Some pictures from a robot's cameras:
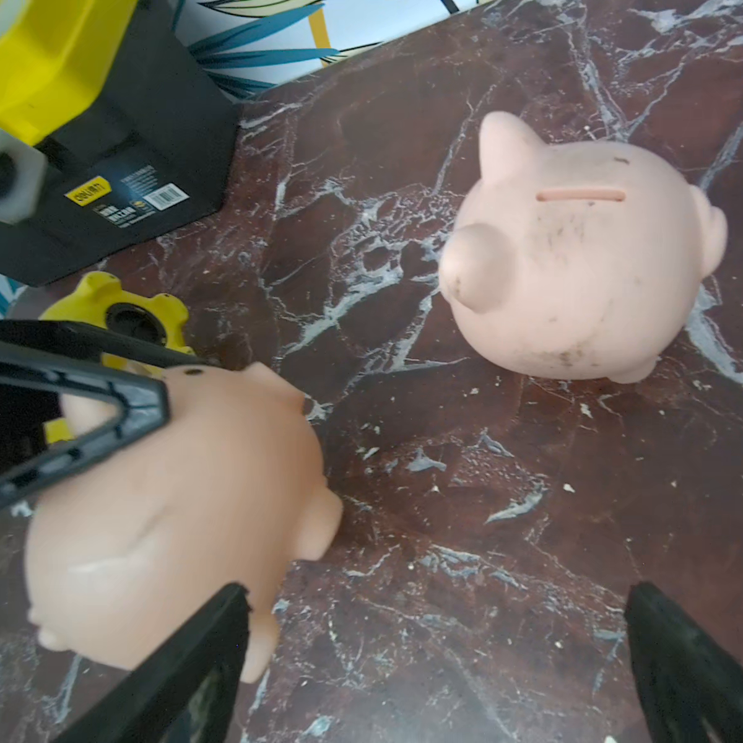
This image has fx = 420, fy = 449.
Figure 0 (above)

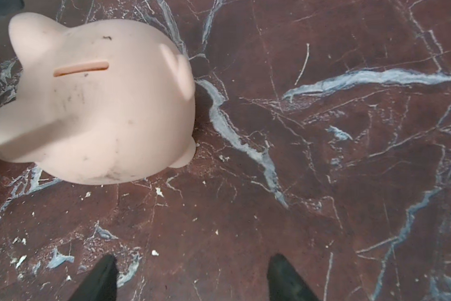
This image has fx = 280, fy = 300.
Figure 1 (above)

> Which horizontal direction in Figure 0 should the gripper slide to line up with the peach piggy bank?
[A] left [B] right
[A] left
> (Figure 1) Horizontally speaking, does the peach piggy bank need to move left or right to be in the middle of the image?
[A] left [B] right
[B] right
